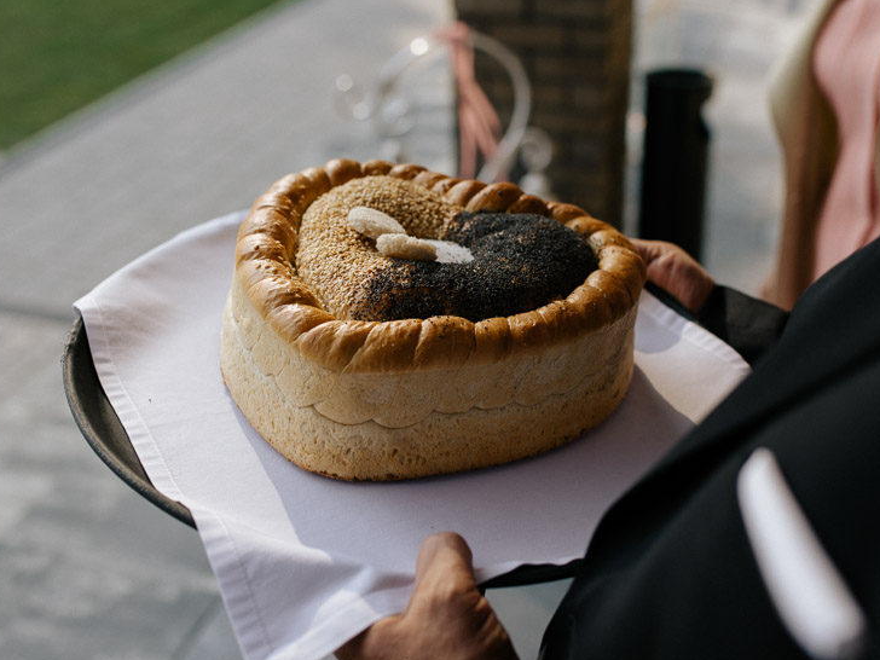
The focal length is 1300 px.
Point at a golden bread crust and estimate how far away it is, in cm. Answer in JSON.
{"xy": [421, 359], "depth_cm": 82.2}
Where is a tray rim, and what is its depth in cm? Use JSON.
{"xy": [138, 479], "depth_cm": 78.3}
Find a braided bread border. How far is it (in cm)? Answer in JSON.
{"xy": [420, 334], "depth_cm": 82.3}
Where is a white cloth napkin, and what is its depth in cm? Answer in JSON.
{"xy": [346, 527], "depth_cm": 81.2}
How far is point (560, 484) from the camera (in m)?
0.858
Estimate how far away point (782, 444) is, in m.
0.569
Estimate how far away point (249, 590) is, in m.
0.754
